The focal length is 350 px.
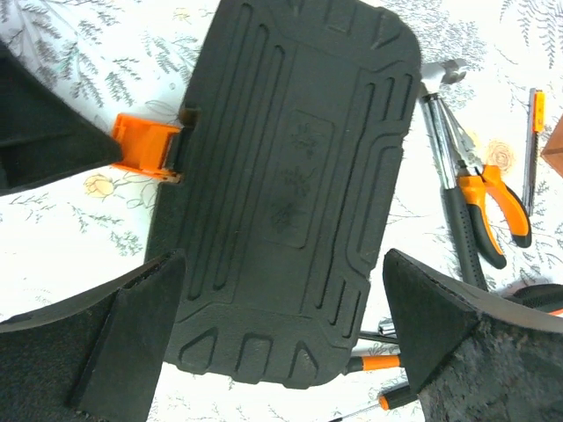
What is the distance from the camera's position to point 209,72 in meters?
0.187

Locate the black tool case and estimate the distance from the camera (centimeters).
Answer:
(299, 176), 20.2 centimeters

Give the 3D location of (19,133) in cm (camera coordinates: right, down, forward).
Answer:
(-13.2, -4.1, 17.0)

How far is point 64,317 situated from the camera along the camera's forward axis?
75 mm

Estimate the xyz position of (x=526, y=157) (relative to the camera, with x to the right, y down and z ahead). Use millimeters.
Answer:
(235, -56, 331)

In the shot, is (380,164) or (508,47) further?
(508,47)

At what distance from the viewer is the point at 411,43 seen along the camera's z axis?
21.9 cm

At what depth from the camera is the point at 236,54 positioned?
191 millimetres

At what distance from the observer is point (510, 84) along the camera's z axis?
0.325 meters

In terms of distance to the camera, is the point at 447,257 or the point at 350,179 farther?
the point at 447,257

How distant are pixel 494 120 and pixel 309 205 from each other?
233mm

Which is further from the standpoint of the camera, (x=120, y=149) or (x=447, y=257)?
(x=447, y=257)

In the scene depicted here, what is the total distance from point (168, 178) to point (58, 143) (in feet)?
0.204

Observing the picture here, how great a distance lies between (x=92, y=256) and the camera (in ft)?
0.769

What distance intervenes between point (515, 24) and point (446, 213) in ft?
0.643

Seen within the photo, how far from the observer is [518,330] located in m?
0.064

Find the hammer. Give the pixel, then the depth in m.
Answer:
(444,75), 0.291 m

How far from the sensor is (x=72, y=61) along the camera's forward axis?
22.8 centimetres

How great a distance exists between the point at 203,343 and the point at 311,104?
0.491ft
